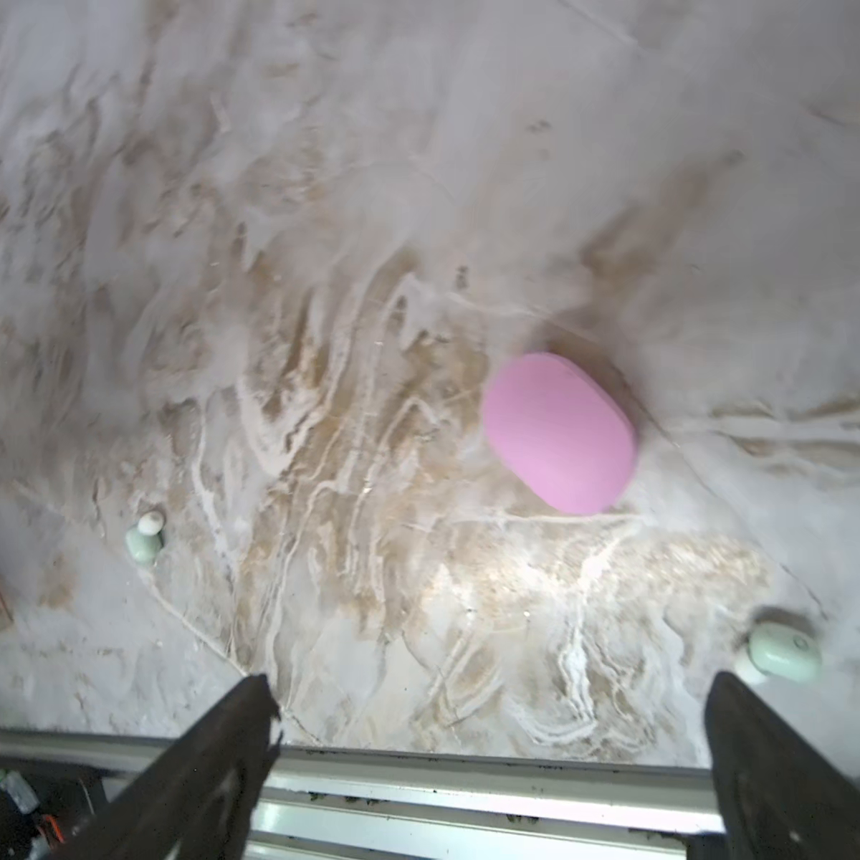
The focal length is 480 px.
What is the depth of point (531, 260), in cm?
18.7
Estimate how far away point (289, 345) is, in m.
0.23
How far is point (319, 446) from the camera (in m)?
0.24
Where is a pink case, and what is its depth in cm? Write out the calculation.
Pixel: (560, 435)
Endpoints: (497, 371), (622, 493)
Size in the image = √((622 - 497)² + (493 - 371)²) = 175 px
Actual size ≈ 5.9 cm
Depth = focal length × actual size / size in the image = 480 × 5.9 / 175 = 16.2 cm
